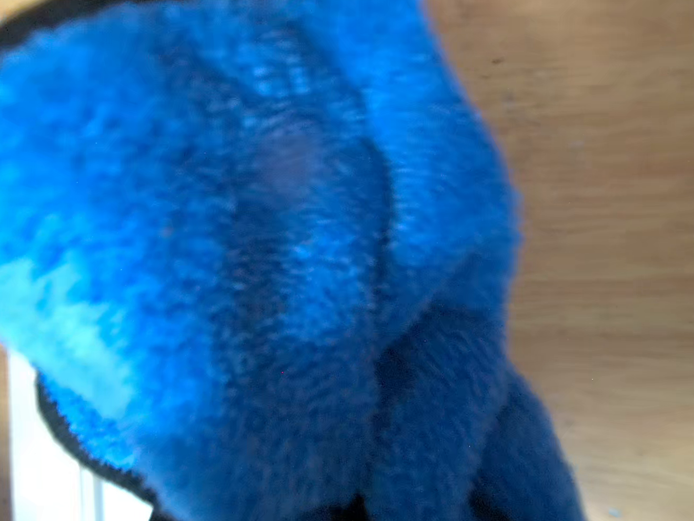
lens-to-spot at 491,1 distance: 4.2 inches.
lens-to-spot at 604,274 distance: 4.2 inches.
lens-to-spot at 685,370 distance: 4.2 inches.
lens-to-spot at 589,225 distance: 4.2 inches.
